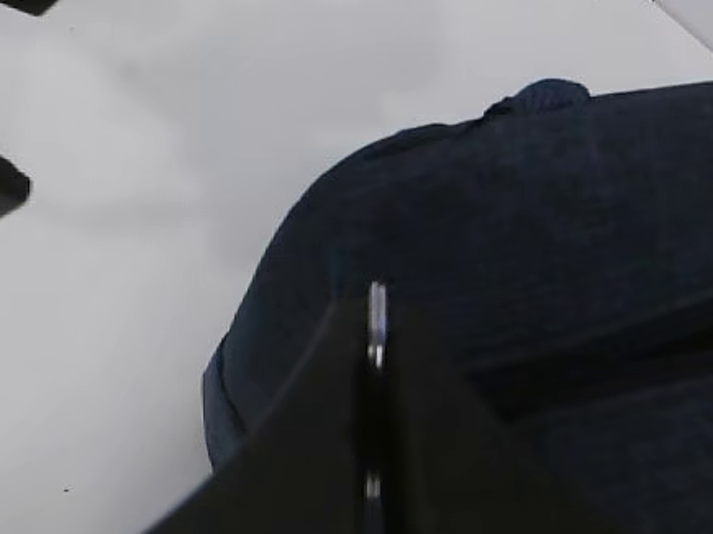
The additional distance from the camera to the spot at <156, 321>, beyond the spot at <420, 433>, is twenty-six centimetres.
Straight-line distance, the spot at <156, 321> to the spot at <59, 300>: four centimetres.
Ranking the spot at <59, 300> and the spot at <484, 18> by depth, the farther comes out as the spot at <484, 18>.
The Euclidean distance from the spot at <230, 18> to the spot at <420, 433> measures forty centimetres.
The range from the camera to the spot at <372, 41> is forty-five centimetres.
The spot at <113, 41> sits forty-two centimetres from the camera.
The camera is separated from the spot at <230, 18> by forty-four centimetres.
